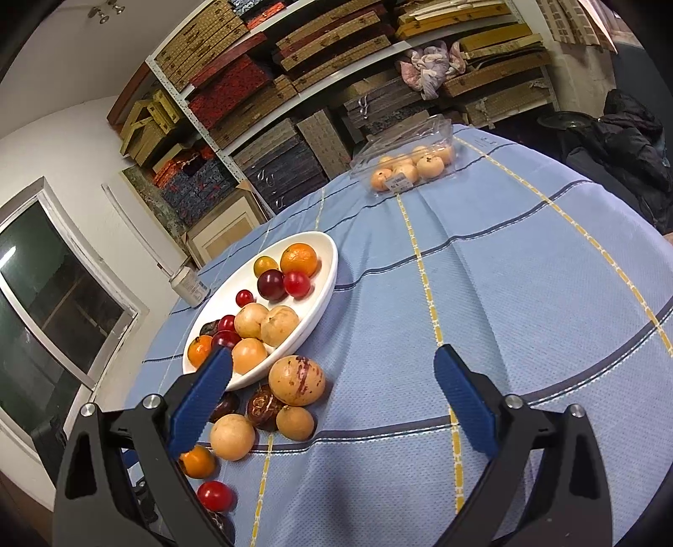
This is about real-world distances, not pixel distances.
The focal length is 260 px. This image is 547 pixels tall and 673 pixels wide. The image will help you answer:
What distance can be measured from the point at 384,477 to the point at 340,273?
0.230 m

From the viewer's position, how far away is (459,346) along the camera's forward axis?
0.531ft

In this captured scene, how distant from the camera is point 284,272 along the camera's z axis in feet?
1.064

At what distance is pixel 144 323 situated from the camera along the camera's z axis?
1.213 meters

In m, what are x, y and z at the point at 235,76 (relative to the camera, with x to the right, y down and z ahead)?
(-0.471, -0.969, 0.906)

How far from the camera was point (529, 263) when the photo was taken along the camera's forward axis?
164mm

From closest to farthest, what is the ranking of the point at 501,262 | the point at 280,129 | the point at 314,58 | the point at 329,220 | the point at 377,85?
the point at 501,262, the point at 329,220, the point at 314,58, the point at 377,85, the point at 280,129

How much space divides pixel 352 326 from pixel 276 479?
154 mm

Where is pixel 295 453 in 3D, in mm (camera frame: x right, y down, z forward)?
(-29, 139, 167)

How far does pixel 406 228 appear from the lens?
0.304m

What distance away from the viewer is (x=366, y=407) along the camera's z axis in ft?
0.551

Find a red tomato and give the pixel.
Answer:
[215,495]

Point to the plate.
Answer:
(330, 269)

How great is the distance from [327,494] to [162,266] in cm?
172.1

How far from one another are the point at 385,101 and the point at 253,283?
1.162 m

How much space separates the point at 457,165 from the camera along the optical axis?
33.9 centimetres

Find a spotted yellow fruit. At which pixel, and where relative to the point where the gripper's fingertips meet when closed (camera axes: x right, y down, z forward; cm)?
(297, 381), offset (-2.7, 3.9, 4.5)

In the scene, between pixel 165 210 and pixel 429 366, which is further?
pixel 165 210

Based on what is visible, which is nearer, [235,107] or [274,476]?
[274,476]

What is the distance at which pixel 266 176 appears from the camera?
137.0cm
